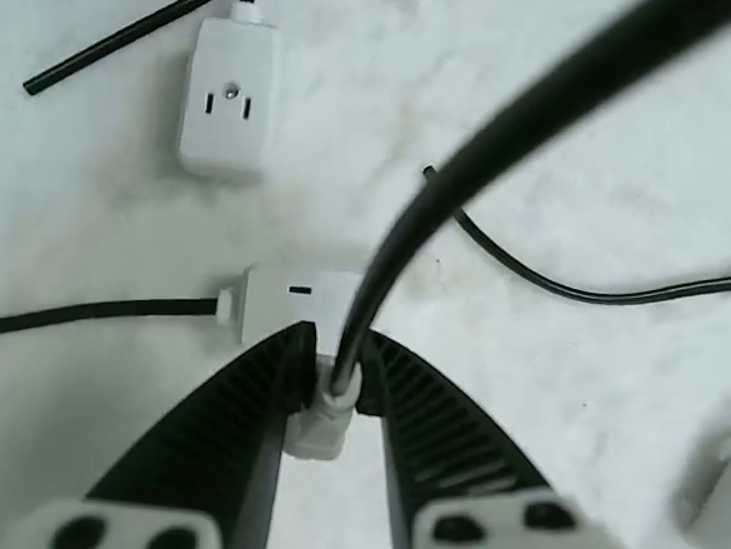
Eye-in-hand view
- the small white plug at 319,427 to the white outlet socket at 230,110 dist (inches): 4
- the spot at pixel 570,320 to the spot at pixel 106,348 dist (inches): 6
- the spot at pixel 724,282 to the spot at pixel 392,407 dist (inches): 6
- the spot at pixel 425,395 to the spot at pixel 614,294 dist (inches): 5
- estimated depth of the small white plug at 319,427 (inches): 5
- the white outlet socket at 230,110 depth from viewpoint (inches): 7
